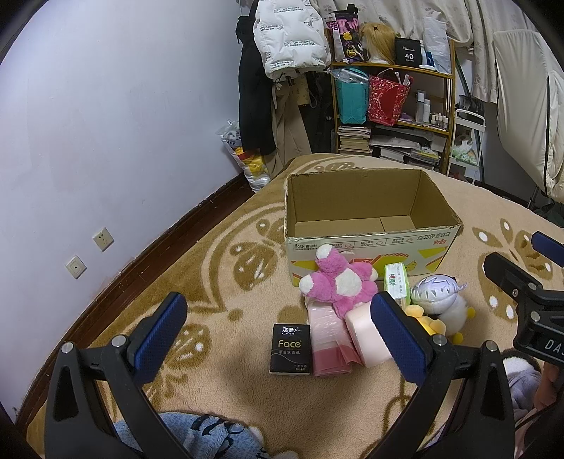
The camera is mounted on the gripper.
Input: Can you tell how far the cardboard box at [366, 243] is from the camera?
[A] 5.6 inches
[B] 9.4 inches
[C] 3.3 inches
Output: B
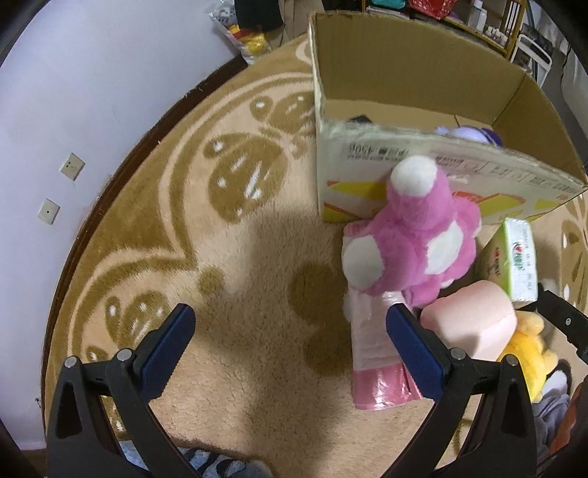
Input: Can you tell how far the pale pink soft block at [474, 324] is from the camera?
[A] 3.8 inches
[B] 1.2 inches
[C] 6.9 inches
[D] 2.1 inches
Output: A
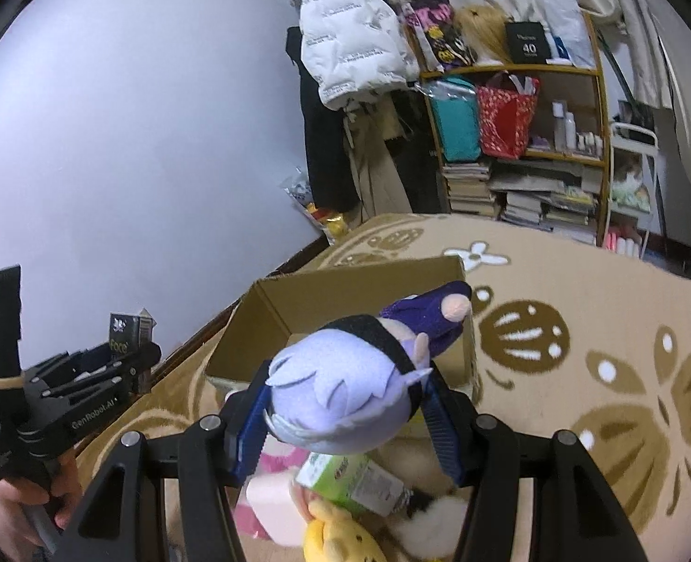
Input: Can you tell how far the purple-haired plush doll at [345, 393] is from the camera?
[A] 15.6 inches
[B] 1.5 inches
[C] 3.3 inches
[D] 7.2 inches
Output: C
